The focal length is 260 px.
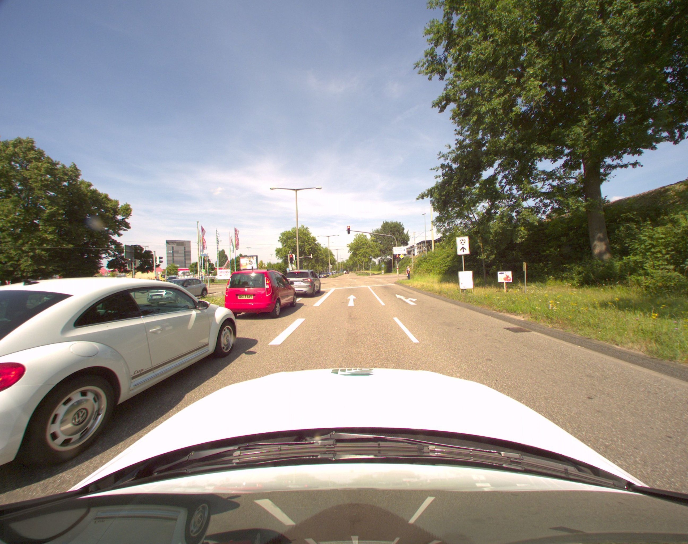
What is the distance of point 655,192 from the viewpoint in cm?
1737

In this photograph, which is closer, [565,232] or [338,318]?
[338,318]

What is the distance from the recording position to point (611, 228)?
48.4 feet

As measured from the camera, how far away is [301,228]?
67721mm

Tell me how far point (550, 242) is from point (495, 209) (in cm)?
694

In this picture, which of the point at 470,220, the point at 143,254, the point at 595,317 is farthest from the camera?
the point at 143,254

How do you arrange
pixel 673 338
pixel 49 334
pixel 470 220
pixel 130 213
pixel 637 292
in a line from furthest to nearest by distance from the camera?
pixel 130 213 → pixel 470 220 → pixel 637 292 → pixel 673 338 → pixel 49 334

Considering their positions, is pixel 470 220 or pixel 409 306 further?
pixel 470 220

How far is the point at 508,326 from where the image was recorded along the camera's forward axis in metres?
6.60

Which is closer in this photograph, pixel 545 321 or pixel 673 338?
pixel 673 338

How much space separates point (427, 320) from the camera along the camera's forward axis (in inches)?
299

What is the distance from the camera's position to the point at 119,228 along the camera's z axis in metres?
49.8

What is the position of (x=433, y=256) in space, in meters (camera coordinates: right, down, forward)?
(11.07, -1.77, 33.65)

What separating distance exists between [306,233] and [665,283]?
61.9 meters

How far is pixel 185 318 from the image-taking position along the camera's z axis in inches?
144

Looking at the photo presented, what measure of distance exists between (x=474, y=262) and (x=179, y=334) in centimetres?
2353

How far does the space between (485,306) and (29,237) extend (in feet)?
183

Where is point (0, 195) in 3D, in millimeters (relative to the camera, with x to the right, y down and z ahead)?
(-47933, -10238, 35406)

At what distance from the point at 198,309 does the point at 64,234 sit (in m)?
58.4

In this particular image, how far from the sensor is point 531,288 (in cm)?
1358

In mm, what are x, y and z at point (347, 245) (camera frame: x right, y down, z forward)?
(-295, -7514, 79040)

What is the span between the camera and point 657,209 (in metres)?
14.1

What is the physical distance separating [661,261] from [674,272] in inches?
52.5
